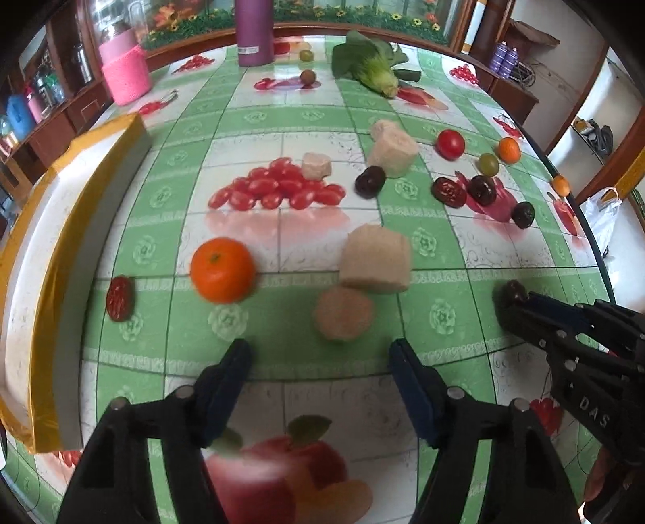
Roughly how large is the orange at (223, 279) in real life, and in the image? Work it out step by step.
Real size ≈ 3.3 cm
Opposite edges: (223, 237), (223, 304)
Apparent size = 304 − 237 = 67 px
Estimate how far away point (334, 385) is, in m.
0.12
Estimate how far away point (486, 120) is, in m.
0.27
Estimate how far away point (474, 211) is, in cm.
17.5
